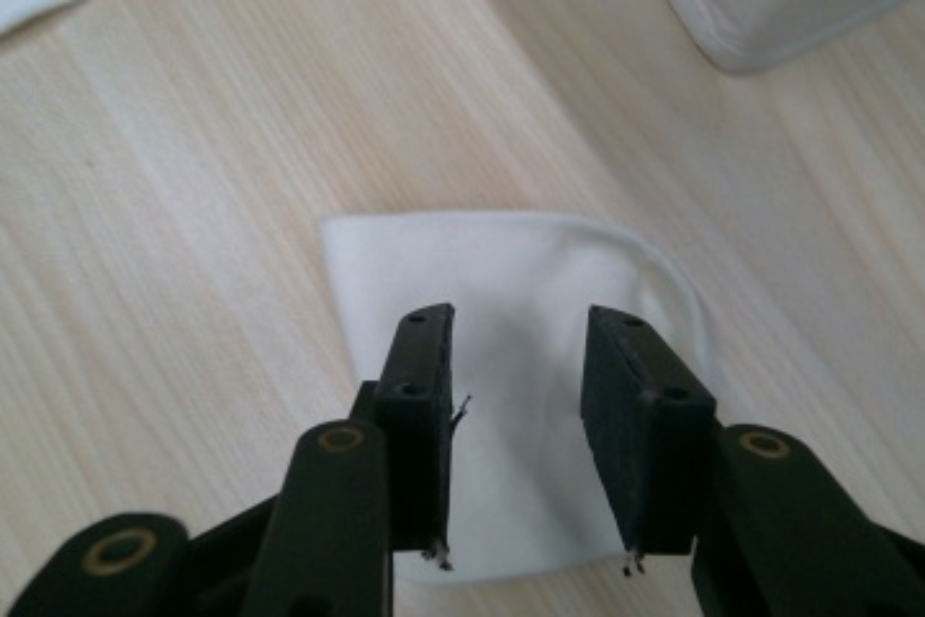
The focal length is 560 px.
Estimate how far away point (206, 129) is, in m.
0.147
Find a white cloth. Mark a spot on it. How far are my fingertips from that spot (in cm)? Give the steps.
Where the fingertips would meet: at (508, 341), depth: about 11.2 cm
White cloth: at (520, 266), depth: about 14.3 cm
Forward = object depth - fingertip depth = 14.3 - 11.2 = 3.1 cm
Right of the fingertips: about 0.5 cm
Down from the fingertips: about -1.7 cm
Distance = sqrt(forward^2 + right^2 + down^2) = sqrt(3.1^2 + 0.5^2 + (-1.7)^2) = 3.6 cm
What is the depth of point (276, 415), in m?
0.143
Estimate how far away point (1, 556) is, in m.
0.144
